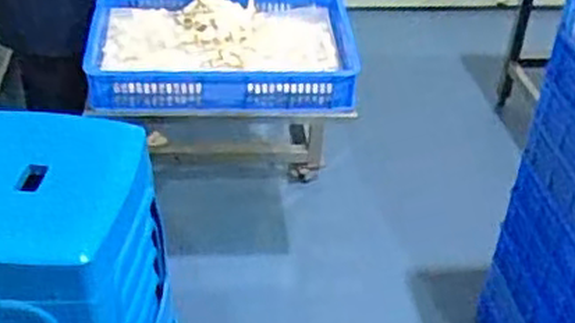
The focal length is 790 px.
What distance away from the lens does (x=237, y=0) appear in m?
2.010

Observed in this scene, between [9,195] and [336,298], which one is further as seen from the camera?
[336,298]

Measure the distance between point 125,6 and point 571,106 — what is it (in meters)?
1.034

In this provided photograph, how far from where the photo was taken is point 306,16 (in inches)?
79.81

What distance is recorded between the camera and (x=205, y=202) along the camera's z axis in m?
2.199

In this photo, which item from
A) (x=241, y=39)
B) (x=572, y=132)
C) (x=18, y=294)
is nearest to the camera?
(x=18, y=294)

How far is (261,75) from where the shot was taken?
169.0 cm

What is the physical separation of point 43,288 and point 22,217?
10.3cm

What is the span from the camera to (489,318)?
174.1 cm

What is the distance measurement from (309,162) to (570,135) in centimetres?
95.4

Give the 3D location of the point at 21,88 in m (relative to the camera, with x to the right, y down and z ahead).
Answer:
(-0.723, -0.194, 2.215)

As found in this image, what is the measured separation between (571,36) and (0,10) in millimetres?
1347

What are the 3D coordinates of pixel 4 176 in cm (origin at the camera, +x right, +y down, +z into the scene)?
(-37.7, 2.2, 107.5)

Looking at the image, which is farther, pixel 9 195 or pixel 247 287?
pixel 247 287

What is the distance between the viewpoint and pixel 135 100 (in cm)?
169.0

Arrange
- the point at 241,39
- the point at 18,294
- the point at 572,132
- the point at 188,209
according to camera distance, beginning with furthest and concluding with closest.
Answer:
1. the point at 188,209
2. the point at 241,39
3. the point at 572,132
4. the point at 18,294

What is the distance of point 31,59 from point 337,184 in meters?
0.920

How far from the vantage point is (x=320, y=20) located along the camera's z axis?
2018 mm

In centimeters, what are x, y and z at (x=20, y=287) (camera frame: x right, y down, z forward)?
(-33.2, 15.8, 98.5)

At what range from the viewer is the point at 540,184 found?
1595 mm

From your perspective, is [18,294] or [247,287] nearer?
[18,294]

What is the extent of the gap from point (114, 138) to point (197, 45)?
28.30 inches

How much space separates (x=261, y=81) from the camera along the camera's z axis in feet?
5.601
